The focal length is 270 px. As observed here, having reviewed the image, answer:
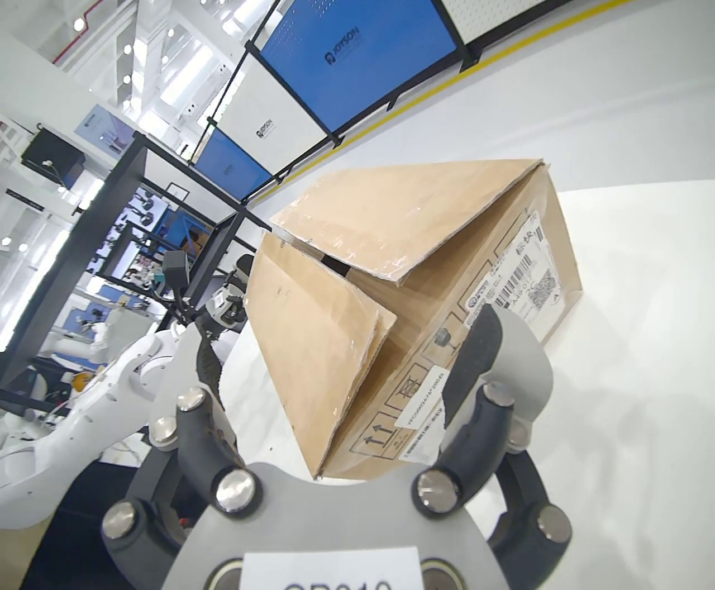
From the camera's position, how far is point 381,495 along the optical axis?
0.185 feet

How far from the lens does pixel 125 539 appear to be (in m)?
0.058

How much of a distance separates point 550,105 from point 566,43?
0.468 metres

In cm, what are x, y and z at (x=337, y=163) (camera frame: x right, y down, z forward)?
(-6.1, -126.6, 258.1)

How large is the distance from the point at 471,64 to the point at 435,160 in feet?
2.931

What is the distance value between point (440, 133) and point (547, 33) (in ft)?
2.505

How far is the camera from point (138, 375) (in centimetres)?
43.0

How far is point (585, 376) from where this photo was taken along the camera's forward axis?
20.8cm

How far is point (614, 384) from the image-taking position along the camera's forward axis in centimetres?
19.2

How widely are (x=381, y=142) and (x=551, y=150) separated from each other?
1.400 m

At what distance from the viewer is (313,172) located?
2.896m

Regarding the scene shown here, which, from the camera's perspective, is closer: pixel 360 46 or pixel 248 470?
pixel 248 470

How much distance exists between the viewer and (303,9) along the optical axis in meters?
1.748

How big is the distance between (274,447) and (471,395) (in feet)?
1.533

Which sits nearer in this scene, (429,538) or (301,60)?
(429,538)

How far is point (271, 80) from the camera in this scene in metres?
2.315

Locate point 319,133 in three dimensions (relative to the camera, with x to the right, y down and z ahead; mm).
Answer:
(-237, -1651, 2700)

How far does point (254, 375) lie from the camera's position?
622mm

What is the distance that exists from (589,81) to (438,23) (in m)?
1.103

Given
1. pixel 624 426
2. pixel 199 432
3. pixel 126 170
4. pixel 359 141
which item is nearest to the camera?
pixel 199 432

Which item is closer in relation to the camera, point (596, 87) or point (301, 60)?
point (596, 87)

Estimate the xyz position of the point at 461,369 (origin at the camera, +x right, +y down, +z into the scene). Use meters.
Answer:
(0.040, 0.025, 0.092)

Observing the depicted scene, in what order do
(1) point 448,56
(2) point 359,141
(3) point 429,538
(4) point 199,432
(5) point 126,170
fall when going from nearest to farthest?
(3) point 429,538 < (4) point 199,432 < (5) point 126,170 < (1) point 448,56 < (2) point 359,141
